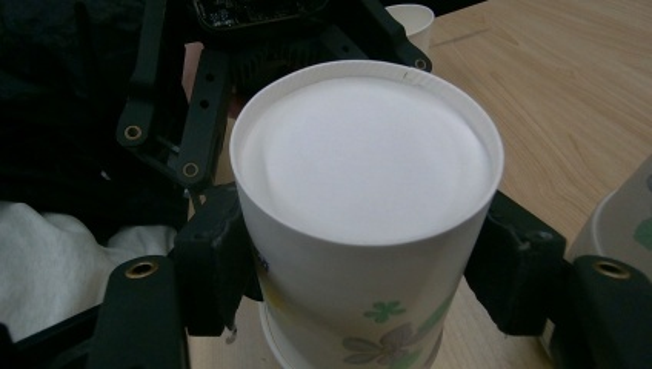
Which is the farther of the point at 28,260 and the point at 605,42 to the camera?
the point at 605,42

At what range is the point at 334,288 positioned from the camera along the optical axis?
60 millimetres

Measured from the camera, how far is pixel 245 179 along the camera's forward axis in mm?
64

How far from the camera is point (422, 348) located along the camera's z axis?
0.082 meters

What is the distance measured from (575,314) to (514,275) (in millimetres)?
12

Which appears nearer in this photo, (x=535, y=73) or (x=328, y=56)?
(x=328, y=56)

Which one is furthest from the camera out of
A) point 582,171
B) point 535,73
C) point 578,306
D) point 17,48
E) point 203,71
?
point 535,73

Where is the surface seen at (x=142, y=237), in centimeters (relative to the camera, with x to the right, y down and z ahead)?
(-16.7, 4.9, 30.3)

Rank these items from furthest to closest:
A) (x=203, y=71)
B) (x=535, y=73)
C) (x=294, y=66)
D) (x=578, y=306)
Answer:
(x=535, y=73) > (x=294, y=66) > (x=203, y=71) > (x=578, y=306)

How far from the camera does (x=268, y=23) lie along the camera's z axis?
12.2 cm

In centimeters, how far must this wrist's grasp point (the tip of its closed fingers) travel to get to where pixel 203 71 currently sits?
7.1

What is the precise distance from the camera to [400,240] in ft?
0.173

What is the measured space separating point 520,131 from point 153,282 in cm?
32.6

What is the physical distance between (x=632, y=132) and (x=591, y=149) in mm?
38

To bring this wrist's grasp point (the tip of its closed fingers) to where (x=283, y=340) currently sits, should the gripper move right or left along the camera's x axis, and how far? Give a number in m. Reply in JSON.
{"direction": "left", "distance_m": 0.020}

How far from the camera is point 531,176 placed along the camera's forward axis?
0.881 feet

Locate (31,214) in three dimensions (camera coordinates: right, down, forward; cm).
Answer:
(-20.4, 2.1, 23.1)

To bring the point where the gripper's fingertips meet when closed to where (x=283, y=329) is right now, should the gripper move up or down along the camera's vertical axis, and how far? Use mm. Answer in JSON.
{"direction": "down", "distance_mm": 29}

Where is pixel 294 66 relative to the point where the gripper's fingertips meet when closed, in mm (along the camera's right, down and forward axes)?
(-22, -56, 29)

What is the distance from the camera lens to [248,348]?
230mm

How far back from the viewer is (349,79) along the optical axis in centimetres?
8.2

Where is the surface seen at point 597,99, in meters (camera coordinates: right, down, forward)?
(0.252, -0.079, 0.307)

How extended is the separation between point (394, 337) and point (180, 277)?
4.6 cm

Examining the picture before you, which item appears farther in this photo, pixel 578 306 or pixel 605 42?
pixel 605 42

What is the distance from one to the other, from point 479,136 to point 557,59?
38.0cm

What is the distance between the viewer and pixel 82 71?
217 millimetres

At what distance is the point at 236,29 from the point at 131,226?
265 millimetres
